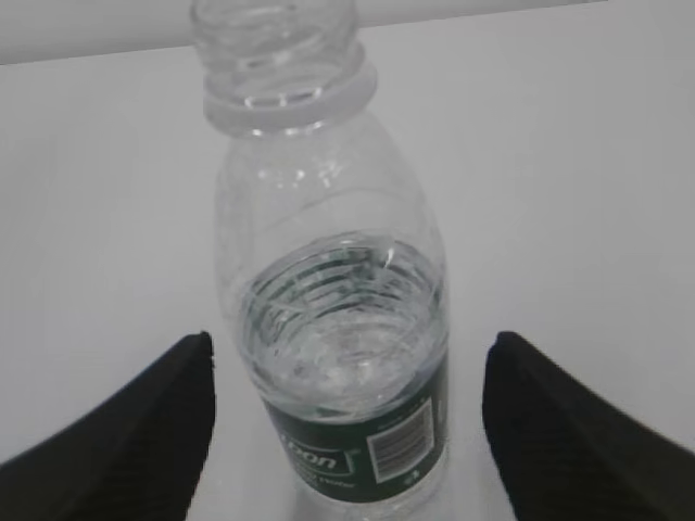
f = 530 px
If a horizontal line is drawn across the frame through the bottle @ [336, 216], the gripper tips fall below it.
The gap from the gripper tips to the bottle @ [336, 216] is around 0.20 m.
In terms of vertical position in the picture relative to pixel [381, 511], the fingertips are further up.
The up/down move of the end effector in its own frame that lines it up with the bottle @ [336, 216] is 0.04 m down.
